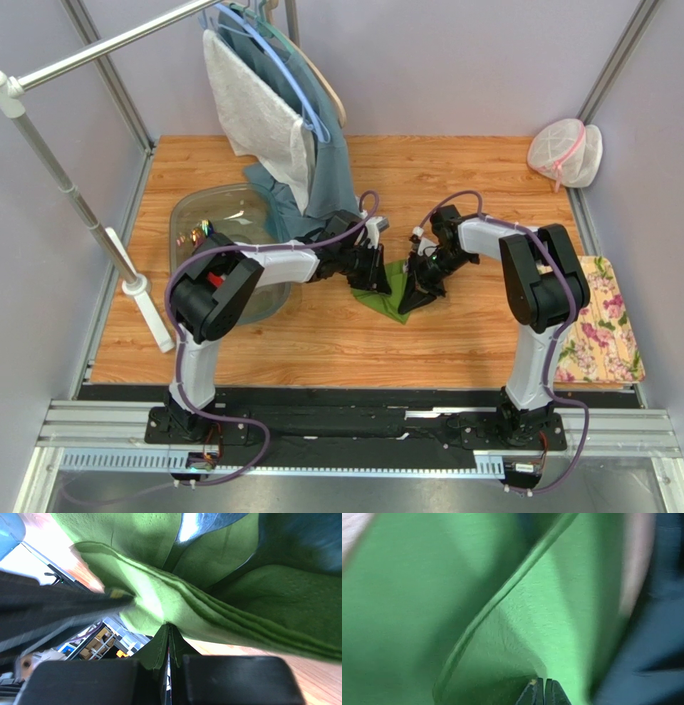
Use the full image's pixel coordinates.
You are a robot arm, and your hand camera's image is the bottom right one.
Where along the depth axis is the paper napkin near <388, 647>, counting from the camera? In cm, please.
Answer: 12.8 centimeters
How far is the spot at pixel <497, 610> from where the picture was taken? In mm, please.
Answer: 143 millimeters
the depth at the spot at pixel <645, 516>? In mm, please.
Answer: 186 millimeters
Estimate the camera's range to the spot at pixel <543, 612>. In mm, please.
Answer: 152 millimeters
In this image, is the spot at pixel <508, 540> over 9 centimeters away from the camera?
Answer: yes
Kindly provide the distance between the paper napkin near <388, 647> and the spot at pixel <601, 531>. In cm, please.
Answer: 9.5 centimeters
